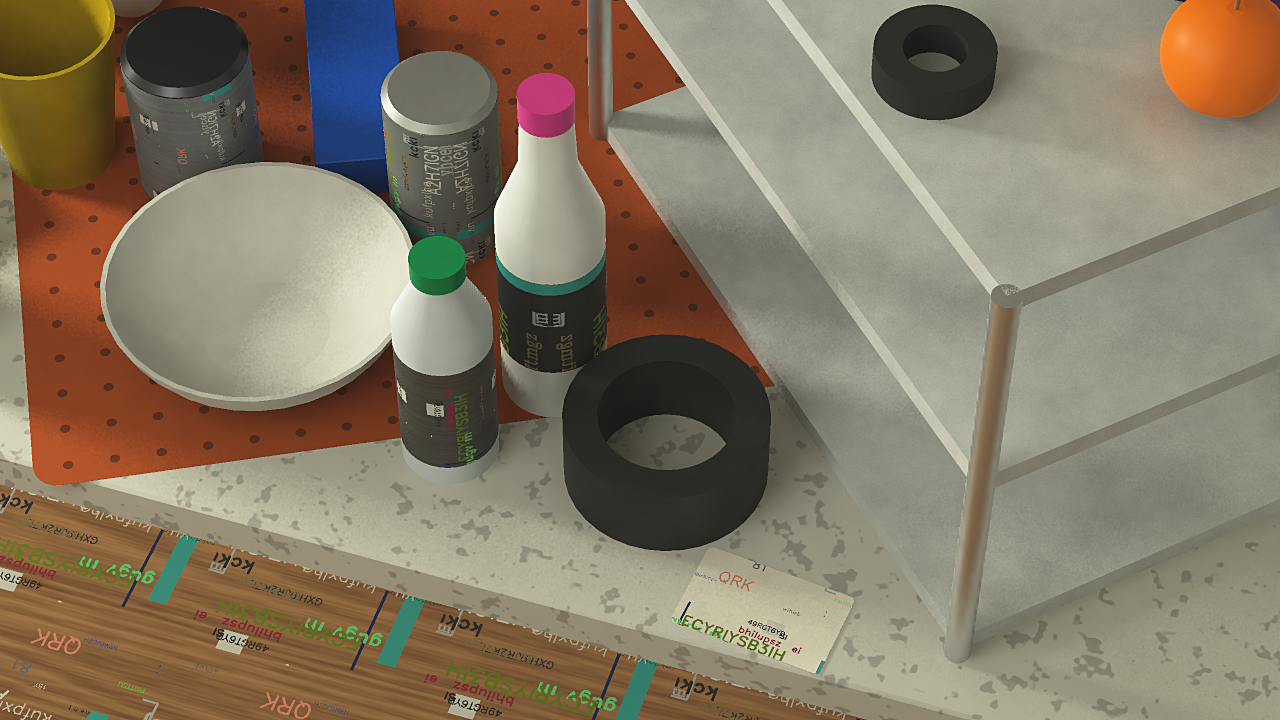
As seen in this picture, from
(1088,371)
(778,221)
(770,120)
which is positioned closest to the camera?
(1088,371)

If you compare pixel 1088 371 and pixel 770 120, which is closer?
pixel 1088 371

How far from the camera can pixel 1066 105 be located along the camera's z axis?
5.018ft

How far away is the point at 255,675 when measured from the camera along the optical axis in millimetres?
2791

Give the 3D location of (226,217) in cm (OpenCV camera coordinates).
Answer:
(-24.2, -8.3, 184.1)

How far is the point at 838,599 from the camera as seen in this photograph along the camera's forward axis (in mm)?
1700

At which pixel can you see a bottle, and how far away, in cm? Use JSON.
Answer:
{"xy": [549, 254], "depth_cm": 167.2}

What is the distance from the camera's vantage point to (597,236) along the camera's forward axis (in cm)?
168.3

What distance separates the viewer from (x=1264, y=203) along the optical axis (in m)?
1.500

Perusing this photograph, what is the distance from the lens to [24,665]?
9.177ft

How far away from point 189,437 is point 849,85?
0.461m

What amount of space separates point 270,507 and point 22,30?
0.350 m

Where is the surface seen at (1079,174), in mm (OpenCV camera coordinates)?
(209, -88, 1501)

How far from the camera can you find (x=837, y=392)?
1.775 metres

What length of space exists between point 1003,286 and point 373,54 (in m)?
0.588

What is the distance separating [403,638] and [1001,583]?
3.943 feet

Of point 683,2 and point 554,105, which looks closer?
point 554,105

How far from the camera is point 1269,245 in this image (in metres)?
1.659
